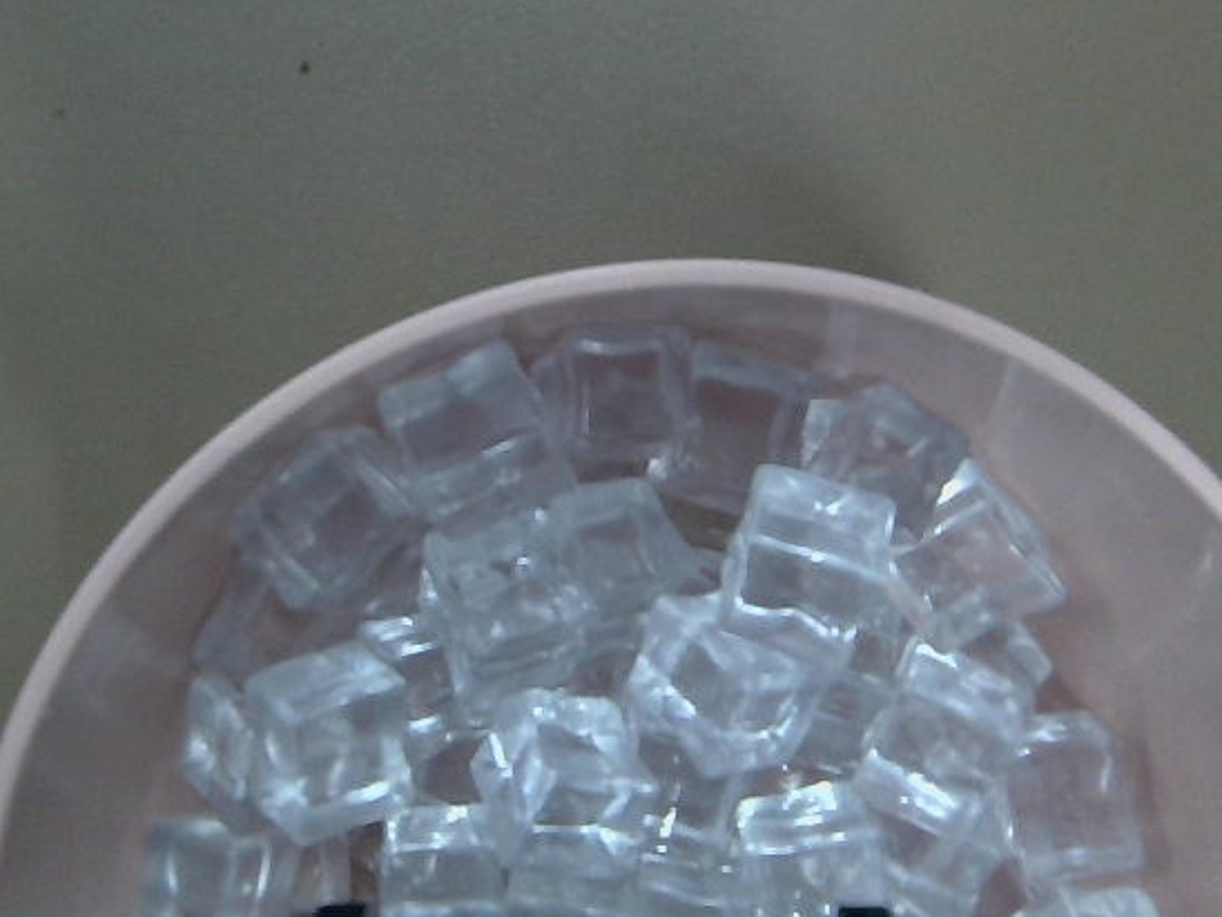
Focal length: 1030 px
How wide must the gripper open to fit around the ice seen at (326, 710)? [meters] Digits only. 0.024
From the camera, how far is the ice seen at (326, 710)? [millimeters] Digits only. 176
